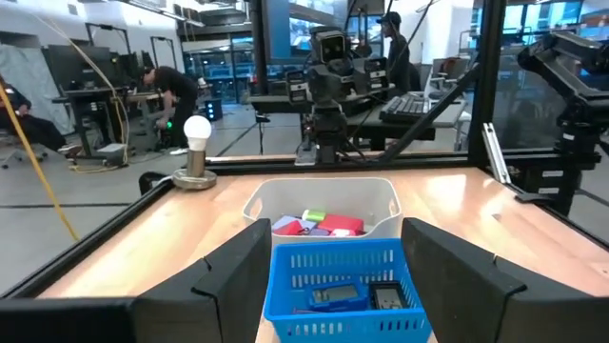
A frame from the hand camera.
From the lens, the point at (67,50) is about 358 centimeters away.
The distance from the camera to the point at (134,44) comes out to 457 centimeters.
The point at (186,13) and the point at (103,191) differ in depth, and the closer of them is the point at (103,191).
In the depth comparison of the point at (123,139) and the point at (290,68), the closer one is the point at (290,68).
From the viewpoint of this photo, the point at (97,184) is 328 centimeters away.
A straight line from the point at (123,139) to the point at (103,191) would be 120 centimeters long.
